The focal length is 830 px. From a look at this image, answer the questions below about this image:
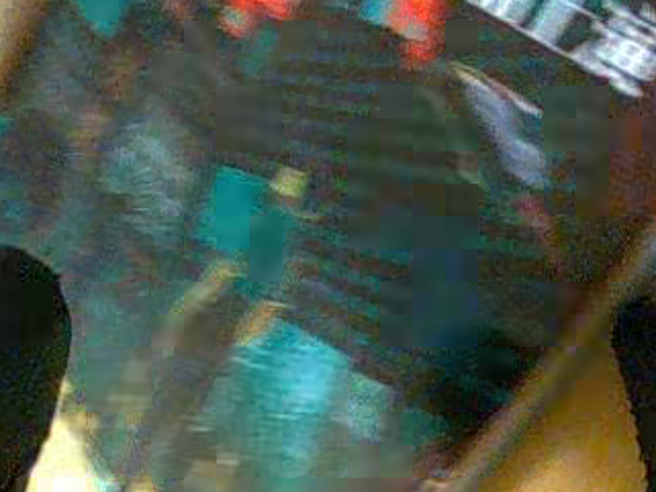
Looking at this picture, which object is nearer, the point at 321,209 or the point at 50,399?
the point at 50,399

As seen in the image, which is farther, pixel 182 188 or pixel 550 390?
pixel 182 188

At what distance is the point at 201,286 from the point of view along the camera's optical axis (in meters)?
0.144

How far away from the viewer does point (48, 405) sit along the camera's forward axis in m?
0.088

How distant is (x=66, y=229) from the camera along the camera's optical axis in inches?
6.77

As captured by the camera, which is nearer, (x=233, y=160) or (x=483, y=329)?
(x=483, y=329)

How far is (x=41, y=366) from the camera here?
8.4 centimetres

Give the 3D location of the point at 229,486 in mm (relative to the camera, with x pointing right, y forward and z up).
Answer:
(-16, 135, -40)

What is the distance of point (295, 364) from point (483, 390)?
33mm

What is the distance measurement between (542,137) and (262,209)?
0.166 feet

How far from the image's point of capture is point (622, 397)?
0.103 meters

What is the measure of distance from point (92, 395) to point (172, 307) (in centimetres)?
3.0

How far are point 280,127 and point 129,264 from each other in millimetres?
45

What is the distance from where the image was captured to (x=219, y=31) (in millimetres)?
140

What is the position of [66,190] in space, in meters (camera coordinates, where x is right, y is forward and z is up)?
(-0.055, 0.173, 0.012)

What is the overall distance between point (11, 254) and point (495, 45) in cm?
6.4

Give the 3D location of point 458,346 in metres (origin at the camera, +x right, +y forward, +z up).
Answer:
(0.017, 0.107, -0.013)

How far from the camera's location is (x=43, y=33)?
175mm

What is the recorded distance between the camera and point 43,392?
85 mm

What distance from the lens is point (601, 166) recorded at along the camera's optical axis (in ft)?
0.313

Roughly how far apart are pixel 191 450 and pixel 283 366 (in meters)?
0.027
